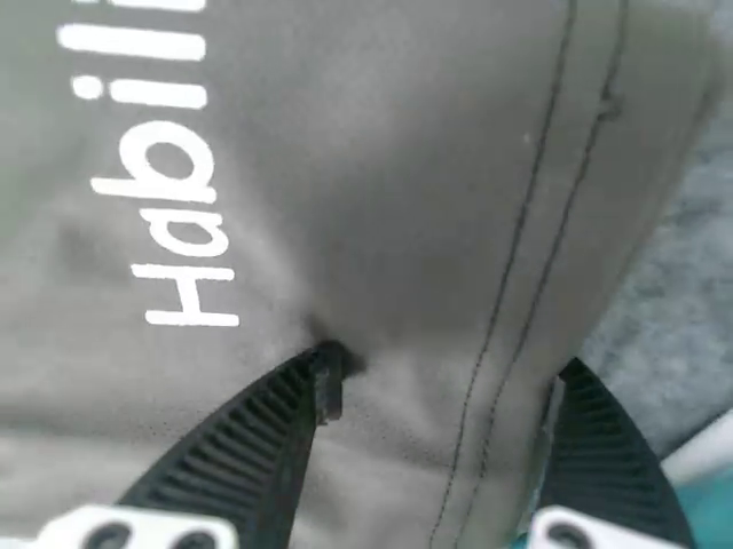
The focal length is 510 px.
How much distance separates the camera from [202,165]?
9.6cm

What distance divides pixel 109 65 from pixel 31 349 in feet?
0.246

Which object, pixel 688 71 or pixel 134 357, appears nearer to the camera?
pixel 688 71

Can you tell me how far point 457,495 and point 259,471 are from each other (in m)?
0.077

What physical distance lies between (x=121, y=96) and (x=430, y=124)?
0.176 feet

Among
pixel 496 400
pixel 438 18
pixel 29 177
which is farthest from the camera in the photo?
pixel 496 400

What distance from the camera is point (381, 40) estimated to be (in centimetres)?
8.2

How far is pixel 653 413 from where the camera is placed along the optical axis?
0.126 metres

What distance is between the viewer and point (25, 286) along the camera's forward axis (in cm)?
11.3

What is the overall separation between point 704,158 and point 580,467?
57 millimetres

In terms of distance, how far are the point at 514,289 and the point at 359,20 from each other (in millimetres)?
59

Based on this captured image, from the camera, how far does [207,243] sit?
0.106 metres

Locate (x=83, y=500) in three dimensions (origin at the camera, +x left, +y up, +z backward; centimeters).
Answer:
(9.1, -7.0, -15.9)

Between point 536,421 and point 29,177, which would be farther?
point 536,421

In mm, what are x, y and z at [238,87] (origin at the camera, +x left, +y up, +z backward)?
(24, 32, -88)

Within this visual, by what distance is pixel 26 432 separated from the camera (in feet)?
0.466

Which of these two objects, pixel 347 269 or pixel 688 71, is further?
pixel 347 269

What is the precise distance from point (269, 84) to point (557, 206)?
0.182 feet

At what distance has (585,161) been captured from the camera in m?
0.090

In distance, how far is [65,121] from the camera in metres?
0.093

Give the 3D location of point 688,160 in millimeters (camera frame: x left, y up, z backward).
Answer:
(-53, 20, -89)

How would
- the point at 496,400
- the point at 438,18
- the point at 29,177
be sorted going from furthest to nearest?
the point at 496,400
the point at 29,177
the point at 438,18

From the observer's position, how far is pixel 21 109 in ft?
0.302
